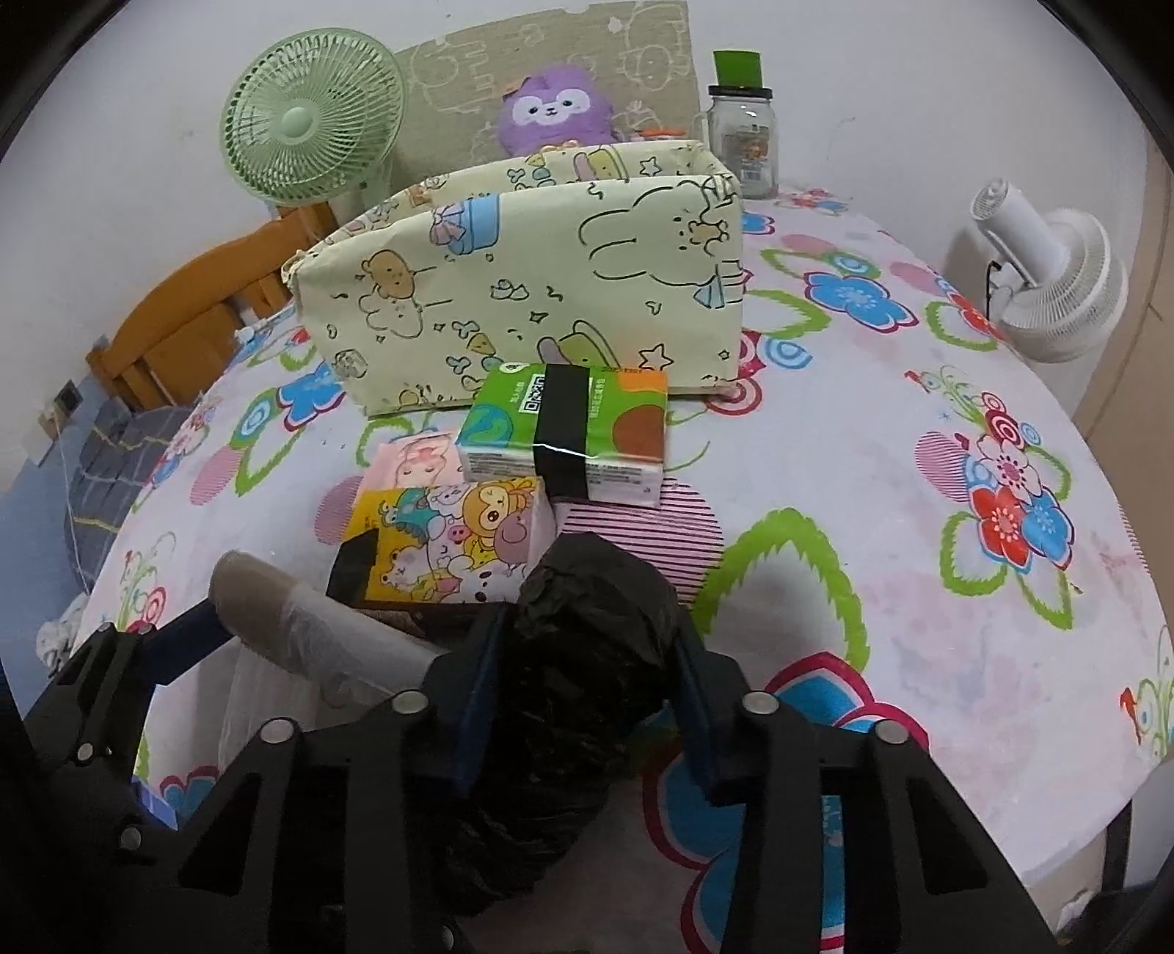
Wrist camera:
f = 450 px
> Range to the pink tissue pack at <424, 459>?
Roughly 187 mm
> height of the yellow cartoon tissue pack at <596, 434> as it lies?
Roughly 34 mm
